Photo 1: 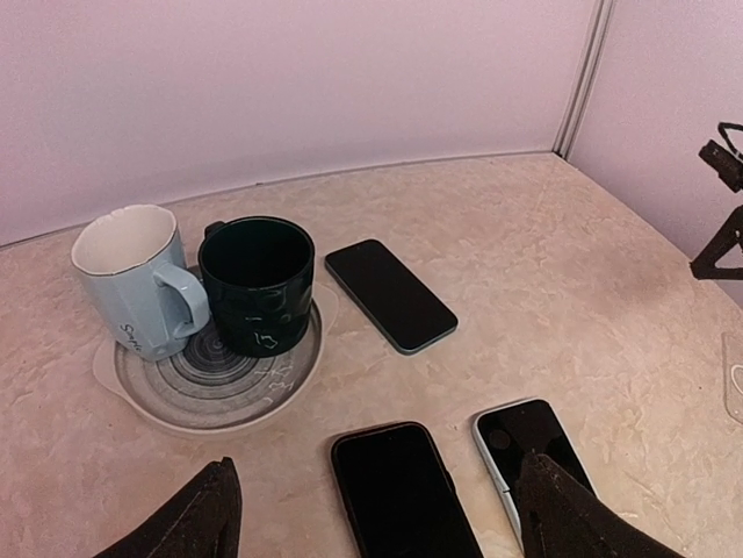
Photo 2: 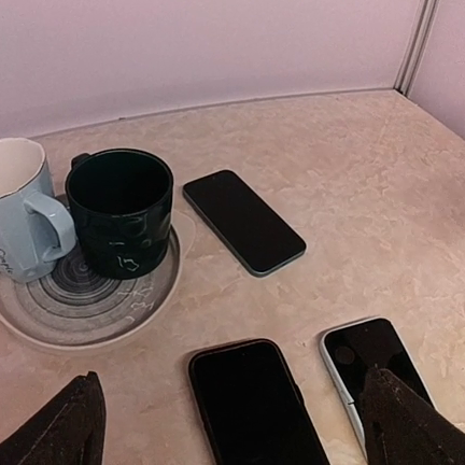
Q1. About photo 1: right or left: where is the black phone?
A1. Right

